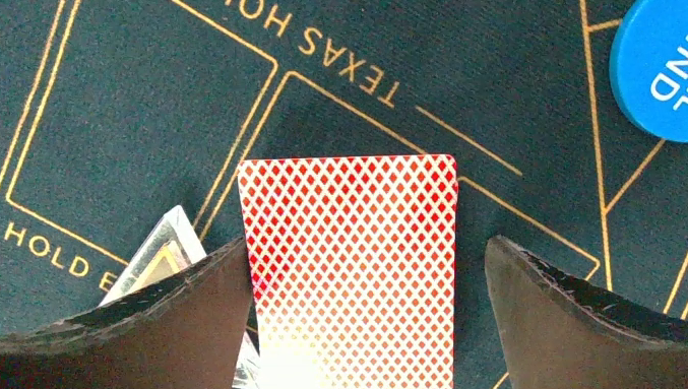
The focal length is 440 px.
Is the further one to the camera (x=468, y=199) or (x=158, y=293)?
(x=468, y=199)

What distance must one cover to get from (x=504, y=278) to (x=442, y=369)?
1.65 inches

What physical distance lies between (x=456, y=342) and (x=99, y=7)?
0.527 feet

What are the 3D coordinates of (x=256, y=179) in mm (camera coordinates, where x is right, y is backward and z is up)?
(-26, -131, 5)

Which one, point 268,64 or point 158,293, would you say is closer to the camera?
point 158,293

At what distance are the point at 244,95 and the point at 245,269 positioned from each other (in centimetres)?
5.4

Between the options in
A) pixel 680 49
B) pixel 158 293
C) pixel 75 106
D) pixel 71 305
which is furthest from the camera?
pixel 71 305

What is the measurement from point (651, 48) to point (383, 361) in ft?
0.412

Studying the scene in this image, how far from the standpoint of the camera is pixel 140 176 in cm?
14.8

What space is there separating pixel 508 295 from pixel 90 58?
143 mm

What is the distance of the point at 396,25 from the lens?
128 mm

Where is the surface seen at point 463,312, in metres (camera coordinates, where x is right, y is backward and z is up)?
(0.043, -0.155, -0.042)

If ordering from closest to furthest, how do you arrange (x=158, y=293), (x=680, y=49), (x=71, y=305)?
1. (x=158, y=293)
2. (x=680, y=49)
3. (x=71, y=305)

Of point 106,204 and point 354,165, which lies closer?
point 354,165

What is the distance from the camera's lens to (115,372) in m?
0.072

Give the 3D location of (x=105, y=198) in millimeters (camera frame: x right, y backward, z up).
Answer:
(-80, -152, -1)

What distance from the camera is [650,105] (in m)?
0.123

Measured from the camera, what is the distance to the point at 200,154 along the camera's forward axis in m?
0.145

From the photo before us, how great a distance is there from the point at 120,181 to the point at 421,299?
0.348ft

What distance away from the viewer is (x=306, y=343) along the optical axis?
145 mm

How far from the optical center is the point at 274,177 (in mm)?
130

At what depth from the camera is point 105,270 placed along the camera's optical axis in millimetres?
160

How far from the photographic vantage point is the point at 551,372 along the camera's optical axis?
0.297 feet
